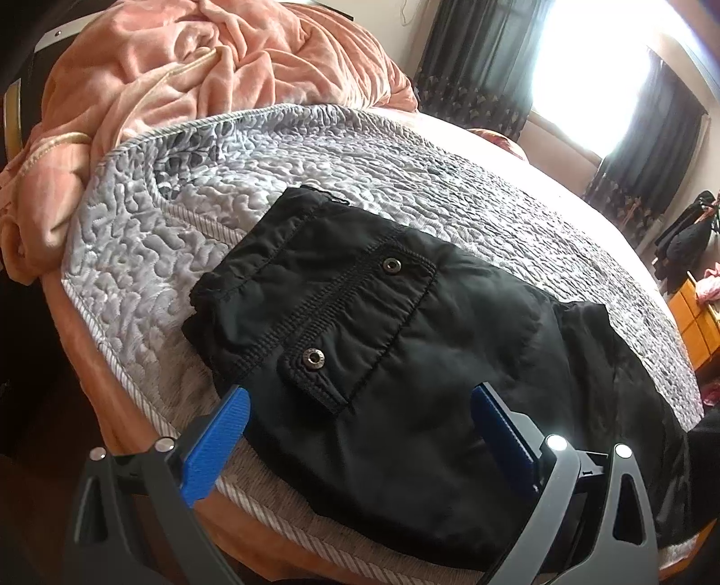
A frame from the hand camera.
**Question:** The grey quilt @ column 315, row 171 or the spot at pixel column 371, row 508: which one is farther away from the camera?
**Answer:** The grey quilt @ column 315, row 171, it's more distant.

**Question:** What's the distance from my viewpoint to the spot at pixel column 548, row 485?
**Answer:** I'd estimate 4.5 centimetres.

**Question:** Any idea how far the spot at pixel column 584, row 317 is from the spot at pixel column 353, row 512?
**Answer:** Somewhere around 25.8 centimetres.

